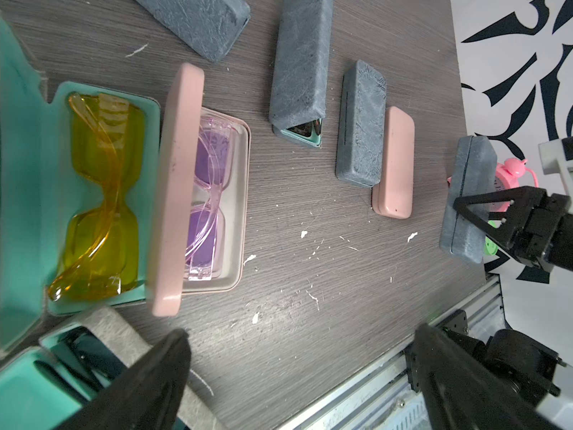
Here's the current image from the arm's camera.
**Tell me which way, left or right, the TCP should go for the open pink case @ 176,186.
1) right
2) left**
2)

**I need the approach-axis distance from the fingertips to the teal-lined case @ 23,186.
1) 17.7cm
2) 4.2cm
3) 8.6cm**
3)

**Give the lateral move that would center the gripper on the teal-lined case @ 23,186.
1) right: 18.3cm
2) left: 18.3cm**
2)

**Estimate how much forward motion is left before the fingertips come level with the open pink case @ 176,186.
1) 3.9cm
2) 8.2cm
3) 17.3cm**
2)

